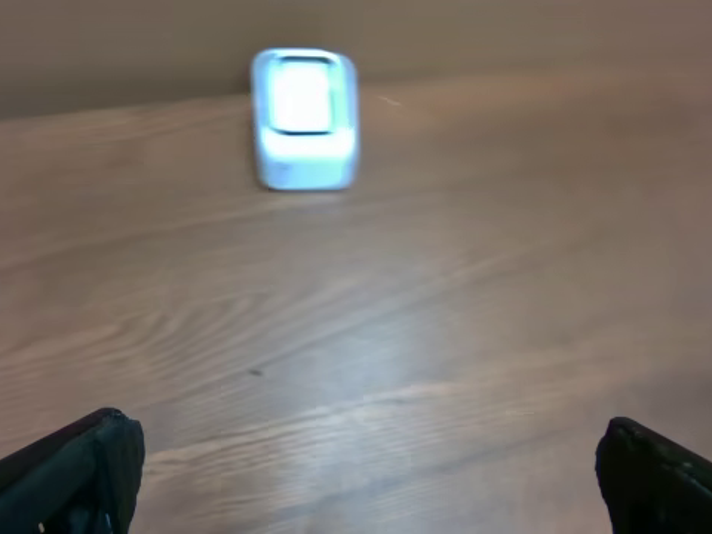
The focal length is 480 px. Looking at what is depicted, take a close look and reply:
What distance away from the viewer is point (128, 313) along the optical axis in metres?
0.457

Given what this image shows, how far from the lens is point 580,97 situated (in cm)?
64.7

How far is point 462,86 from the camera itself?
62.5cm

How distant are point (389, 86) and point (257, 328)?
0.350 m

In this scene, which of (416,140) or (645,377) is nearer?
(645,377)

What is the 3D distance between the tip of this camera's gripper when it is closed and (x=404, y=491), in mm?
370

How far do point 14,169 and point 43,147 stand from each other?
3.7 cm

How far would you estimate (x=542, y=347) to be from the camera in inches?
19.46

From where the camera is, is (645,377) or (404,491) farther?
(645,377)

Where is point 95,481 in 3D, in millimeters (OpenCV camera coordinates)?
(-46, 38, 85)

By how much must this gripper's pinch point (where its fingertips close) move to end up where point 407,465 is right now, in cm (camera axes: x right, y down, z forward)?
(4.5, 14.5, 33.8)

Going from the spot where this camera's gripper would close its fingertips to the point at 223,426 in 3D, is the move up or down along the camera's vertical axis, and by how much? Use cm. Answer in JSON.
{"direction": "down", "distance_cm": 10.7}

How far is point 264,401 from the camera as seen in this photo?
0.441 m

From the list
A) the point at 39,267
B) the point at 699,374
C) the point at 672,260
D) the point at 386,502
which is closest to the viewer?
the point at 386,502

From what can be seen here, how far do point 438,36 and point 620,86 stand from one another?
0.289 metres

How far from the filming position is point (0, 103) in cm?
53.3

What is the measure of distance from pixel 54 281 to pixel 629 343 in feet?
1.929

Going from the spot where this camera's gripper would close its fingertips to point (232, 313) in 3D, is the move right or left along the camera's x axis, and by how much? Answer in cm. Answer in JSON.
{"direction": "left", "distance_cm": 12.1}

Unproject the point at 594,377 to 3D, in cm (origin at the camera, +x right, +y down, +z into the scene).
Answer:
(24.5, 11.4, 48.9)

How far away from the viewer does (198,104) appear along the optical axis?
56.3 cm

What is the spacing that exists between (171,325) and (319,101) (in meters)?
0.264

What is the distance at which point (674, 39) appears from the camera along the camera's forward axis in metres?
0.679

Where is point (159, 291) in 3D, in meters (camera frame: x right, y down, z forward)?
(-0.190, 0.024, 0.470)

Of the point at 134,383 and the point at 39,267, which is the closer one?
the point at 134,383

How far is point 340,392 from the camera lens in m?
0.452

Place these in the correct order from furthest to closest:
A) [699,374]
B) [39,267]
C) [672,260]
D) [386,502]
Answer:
[672,260] > [699,374] > [39,267] > [386,502]

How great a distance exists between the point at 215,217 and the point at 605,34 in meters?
0.562
